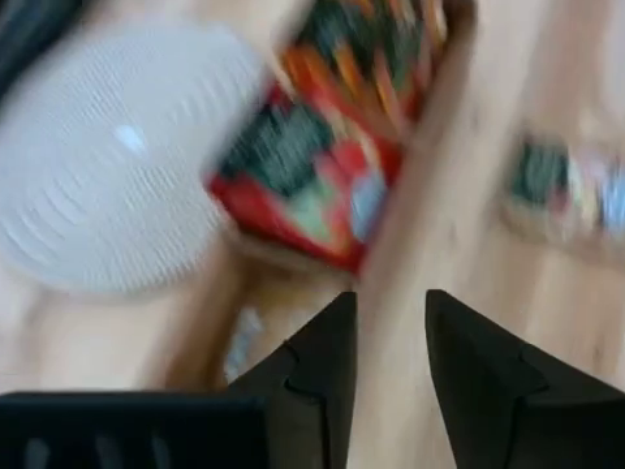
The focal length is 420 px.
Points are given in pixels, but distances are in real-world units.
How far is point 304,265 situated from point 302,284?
41mm

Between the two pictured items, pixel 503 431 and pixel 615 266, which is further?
pixel 615 266

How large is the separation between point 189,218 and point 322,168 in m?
0.101

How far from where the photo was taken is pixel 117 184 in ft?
0.877

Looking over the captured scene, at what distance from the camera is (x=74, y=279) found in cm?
25.0

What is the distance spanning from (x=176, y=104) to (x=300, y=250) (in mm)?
153

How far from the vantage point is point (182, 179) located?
261 mm

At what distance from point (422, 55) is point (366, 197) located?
0.076 metres

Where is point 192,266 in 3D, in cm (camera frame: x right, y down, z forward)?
(-6.6, 1.8, 24.1)

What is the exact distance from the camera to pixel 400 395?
203 mm

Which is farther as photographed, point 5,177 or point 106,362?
point 5,177

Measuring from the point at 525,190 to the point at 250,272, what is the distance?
15.5 cm

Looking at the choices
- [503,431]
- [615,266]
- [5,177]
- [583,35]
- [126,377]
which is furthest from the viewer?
[5,177]

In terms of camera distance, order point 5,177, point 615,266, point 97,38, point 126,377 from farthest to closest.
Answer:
1. point 97,38
2. point 5,177
3. point 126,377
4. point 615,266

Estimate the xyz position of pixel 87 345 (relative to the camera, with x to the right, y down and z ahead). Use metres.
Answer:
(-0.122, 0.061, 0.243)

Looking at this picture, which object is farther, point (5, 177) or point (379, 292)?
point (5, 177)

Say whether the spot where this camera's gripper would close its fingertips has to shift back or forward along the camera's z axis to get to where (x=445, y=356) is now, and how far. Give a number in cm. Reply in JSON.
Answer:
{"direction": "back", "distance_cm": 2.4}

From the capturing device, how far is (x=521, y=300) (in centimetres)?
20.6

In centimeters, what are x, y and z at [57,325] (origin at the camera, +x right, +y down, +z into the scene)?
(-14.2, 5.1, 25.0)

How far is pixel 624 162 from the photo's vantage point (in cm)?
21.6

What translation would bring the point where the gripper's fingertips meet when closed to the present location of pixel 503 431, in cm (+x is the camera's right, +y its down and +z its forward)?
(0.7, 0.9, -4.8)

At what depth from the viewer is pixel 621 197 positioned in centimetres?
20.9

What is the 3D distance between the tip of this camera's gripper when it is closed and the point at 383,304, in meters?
0.114

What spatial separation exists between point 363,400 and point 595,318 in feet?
0.403

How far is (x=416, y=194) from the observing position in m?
0.219

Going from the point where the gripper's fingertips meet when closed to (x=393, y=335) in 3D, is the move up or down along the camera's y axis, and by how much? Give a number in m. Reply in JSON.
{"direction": "down", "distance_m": 0.032}

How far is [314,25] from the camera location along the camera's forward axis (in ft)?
0.675
